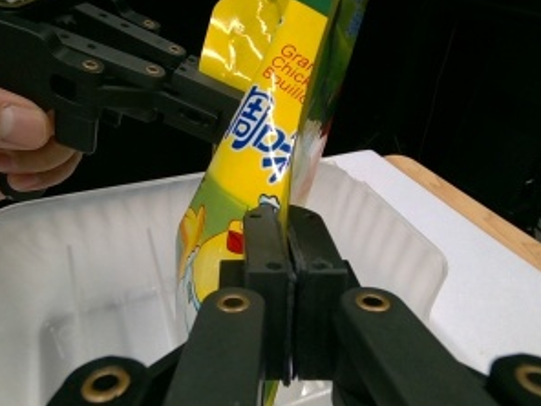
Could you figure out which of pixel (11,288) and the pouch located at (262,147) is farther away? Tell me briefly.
Pixel (11,288) is further.
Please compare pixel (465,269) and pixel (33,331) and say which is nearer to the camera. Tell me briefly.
That's pixel (33,331).
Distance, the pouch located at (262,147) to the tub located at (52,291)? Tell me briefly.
approx 0.222 meters
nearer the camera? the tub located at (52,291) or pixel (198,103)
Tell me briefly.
Pixel (198,103) sits closer.
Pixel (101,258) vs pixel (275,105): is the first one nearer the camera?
No
